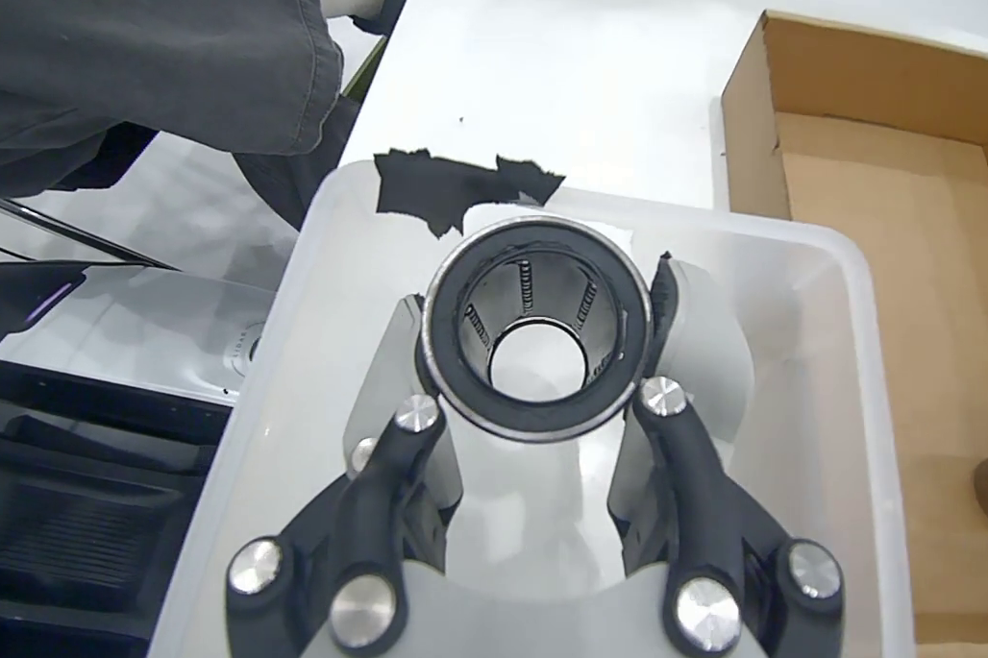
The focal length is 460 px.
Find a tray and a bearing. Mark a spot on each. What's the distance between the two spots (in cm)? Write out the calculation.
Tray: at (858, 383), depth ~ 14.4 cm
Bearing: at (452, 348), depth ~ 10.5 cm
Gap across the image ~ 12.2 cm
Depth gap = 14.4 - 10.5 = 3.9 cm
Distance = sqrt(gap across the image**2 + depth gap**2) = sqrt(12.2**2 + 3.9**2) = 12.8 cm
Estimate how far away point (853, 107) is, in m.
0.31
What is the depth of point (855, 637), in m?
0.12
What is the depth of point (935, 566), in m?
0.21
